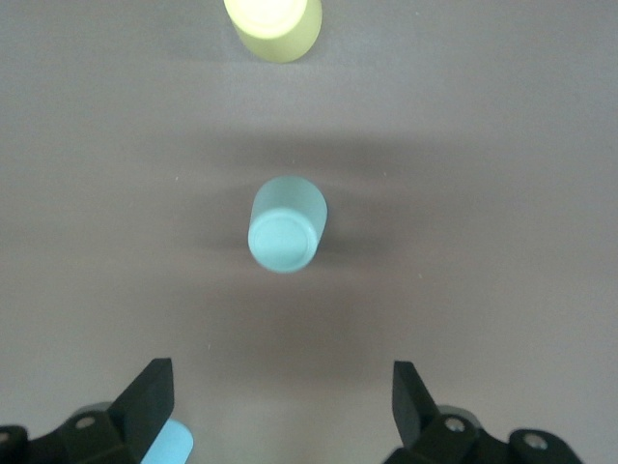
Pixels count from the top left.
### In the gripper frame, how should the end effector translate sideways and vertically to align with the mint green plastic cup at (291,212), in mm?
4 to the left, 61 up

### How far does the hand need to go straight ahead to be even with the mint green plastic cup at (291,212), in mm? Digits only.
141

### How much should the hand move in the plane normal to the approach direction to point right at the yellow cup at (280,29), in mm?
9 to the left, 185 up

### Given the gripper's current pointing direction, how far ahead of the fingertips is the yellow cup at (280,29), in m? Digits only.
0.107

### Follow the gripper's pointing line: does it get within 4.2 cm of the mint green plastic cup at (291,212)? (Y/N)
N

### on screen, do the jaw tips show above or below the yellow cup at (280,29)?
below

